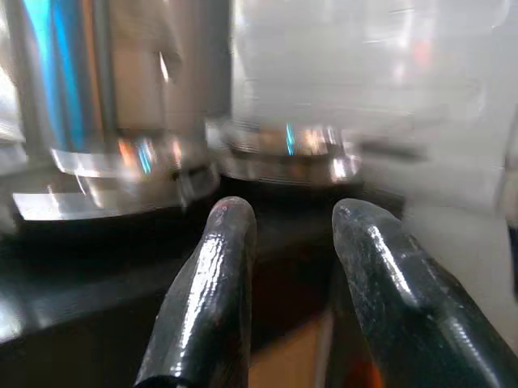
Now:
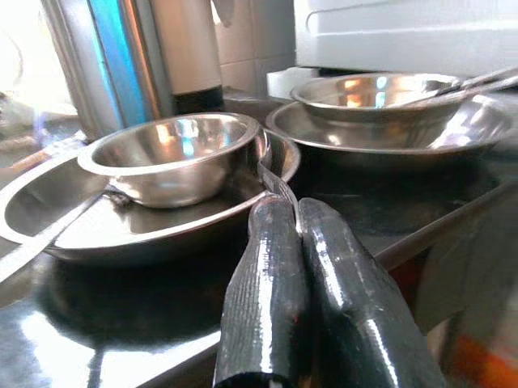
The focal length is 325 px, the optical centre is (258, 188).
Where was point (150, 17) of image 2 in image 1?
[108, 65]
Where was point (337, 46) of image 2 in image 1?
[265, 108]
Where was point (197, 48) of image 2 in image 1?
[145, 97]
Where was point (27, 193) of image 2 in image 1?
out of view
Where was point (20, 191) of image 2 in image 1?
out of view
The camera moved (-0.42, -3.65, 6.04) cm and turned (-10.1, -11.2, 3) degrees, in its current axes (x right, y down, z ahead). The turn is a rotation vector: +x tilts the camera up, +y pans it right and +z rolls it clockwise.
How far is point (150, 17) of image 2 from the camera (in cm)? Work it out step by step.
In image 1: (108, 65)
Lens distortion: small
Without the rotation = (108, 65) rotated by (10.1, 11.2, -3) degrees = (163, 13)
Shift in x = 163 − 150 = 13 px
Pixels from centre = 163 − 258 = -95 px
Depth = (focal length × move right − pixels from centre × move ahead) / shift = (325 × (-0.42) − (-95) × 6.04) / 13 = (-136.5 − (-573.8)) / 13 = 437.3 / 13 = 33.6 cm
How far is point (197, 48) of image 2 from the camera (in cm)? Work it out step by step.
In image 1: (145, 97)
Lens distortion: small
Without the rotation = (145, 97) rotated by (10.1, 11.2, -3) degrees = (202, 42)
Shift in y = 42 − 48 = -6 px, too small to triangulate
Depth by eye ≈ 48.5 cm
